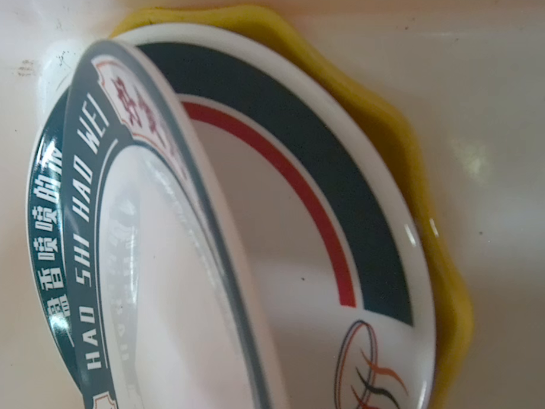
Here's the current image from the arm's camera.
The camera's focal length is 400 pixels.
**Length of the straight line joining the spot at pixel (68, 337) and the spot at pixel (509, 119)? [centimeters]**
18.2 cm

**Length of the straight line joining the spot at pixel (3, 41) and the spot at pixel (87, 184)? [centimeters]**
10.4 cm

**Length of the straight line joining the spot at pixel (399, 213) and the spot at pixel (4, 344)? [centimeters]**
23.0 cm

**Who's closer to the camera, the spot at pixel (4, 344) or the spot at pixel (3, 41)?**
the spot at pixel (3, 41)

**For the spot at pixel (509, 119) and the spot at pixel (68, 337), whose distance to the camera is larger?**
the spot at pixel (68, 337)

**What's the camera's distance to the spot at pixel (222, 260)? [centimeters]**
6.8 cm

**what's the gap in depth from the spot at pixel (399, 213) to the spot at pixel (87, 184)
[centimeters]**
2.5 cm

